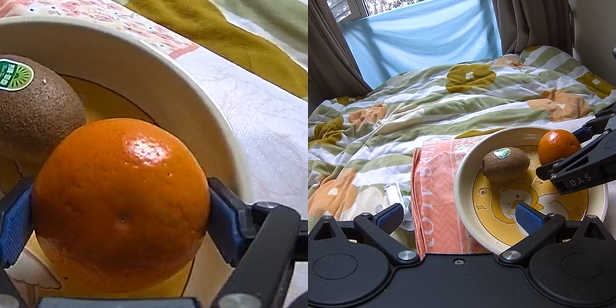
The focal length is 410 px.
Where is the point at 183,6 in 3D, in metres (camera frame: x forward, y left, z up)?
(0.513, -0.040, 0.191)

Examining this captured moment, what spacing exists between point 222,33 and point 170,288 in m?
0.393

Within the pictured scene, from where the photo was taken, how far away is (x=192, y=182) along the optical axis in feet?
0.394

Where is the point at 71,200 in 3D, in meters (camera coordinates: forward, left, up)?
(0.114, 0.023, -0.013)

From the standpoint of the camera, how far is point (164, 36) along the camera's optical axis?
0.284 m

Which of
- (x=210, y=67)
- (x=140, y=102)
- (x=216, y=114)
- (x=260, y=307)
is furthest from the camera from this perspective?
(x=210, y=67)

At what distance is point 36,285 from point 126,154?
89 mm

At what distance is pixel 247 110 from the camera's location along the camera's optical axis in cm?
22.7

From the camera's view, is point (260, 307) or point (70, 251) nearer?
point (260, 307)

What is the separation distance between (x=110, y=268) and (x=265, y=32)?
0.451m

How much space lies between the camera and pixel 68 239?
11.6 centimetres

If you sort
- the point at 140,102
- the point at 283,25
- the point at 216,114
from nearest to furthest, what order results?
the point at 216,114 → the point at 140,102 → the point at 283,25

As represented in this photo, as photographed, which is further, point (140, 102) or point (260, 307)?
point (140, 102)

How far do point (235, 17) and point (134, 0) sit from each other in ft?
0.450

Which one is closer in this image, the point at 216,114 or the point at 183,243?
the point at 183,243

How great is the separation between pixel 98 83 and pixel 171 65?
0.043 metres

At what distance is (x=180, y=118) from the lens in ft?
0.633

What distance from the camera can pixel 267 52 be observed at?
0.470 m

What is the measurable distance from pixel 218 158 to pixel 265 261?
10.2cm

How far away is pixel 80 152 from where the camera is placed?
0.389ft

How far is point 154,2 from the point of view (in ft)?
1.695

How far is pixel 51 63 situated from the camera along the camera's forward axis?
0.210m

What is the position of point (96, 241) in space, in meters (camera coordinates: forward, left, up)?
(0.113, 0.016, -0.025)
